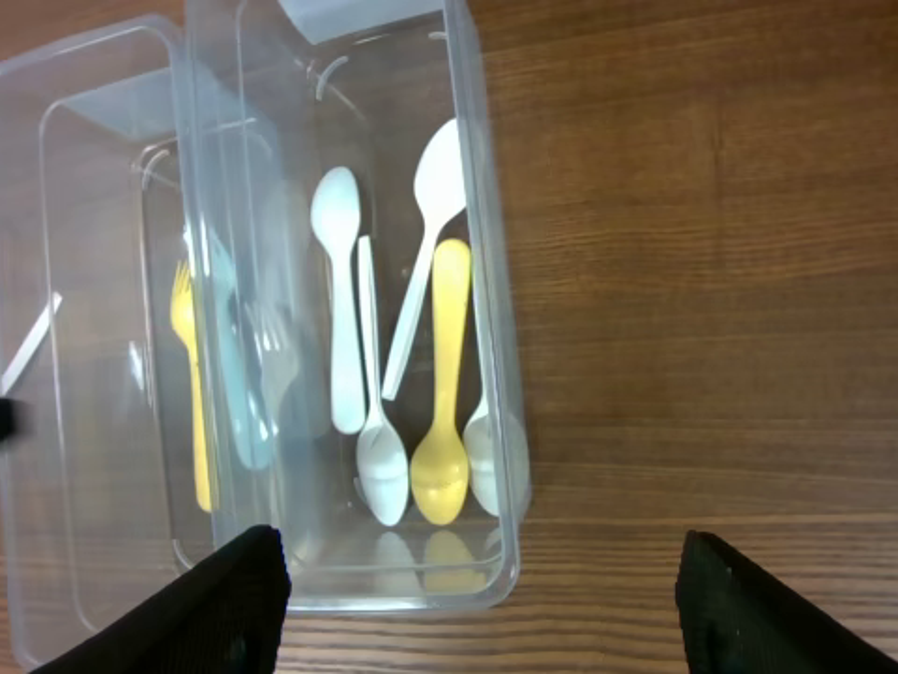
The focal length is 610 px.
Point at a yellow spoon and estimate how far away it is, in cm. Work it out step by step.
Position in the image: (438, 461)
Endpoints: (439, 525), (441, 244)
Size in pixels = √((441 - 439)² + (525 - 244)²) = 281 px
True size ≈ 15.8 cm
Distance = focal length · true size / size in pixels = 610 · 15.8 / 281 = 34.3 cm
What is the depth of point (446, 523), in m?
0.341
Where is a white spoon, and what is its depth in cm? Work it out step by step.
Position in the image: (333, 203)
Endpoints: (334, 169), (341, 431)
Size in pixels = √((341 - 334)² + (431 - 169)²) = 262 px
True size ≈ 15.8 cm
Distance = focal length · true size / size in pixels = 610 · 15.8 / 262 = 36.8 cm
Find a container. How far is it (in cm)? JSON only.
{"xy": [159, 139], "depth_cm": 39.5}
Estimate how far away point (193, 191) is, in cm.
29.0
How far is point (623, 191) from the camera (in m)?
0.335
